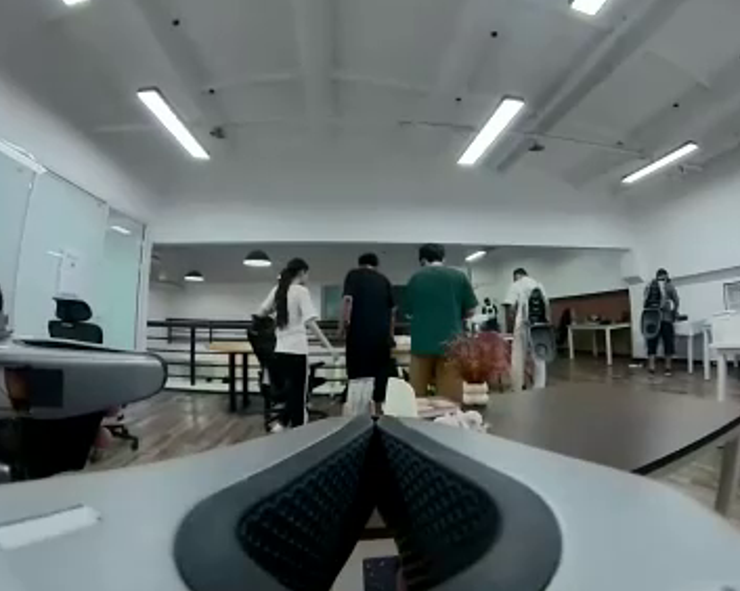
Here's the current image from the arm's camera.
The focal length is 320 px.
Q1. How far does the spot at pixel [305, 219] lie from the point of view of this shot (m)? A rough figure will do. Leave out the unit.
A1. 4.2

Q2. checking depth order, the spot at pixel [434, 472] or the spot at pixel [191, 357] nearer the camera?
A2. spot at pixel [434, 472]

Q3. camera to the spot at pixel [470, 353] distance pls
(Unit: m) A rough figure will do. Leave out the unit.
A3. 1.1

